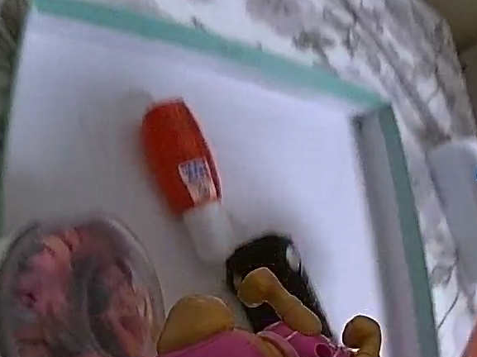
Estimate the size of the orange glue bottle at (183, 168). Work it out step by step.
Real size ≈ 7.7 cm
Edge pixels: (154, 104), (225, 259)
Size in the image = √((225 - 154)² + (259 - 104)²) = 170 px
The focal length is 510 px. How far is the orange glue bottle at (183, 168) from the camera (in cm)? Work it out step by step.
Distance = focal length · real size / size in the image = 510 · 7.7 / 170 = 23.1 cm
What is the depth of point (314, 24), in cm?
34.1
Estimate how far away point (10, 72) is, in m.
0.21
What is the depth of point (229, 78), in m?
0.28
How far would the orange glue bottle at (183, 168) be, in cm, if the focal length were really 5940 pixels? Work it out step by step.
Distance = focal length · real size / size in the image = 5940 · 7.7 / 170 = 269.0 cm
